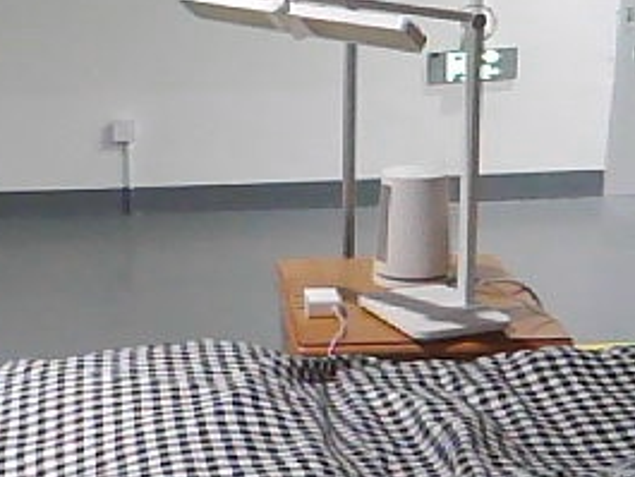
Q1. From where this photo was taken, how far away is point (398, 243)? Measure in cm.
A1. 194.1 cm.

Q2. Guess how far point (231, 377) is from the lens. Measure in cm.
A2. 130.1 cm.

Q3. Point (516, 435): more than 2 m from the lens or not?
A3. No.

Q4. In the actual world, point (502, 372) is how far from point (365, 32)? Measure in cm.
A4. 44.7 cm.

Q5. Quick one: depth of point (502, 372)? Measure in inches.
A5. 58.1 in.

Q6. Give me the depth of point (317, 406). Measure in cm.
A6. 130.2 cm.

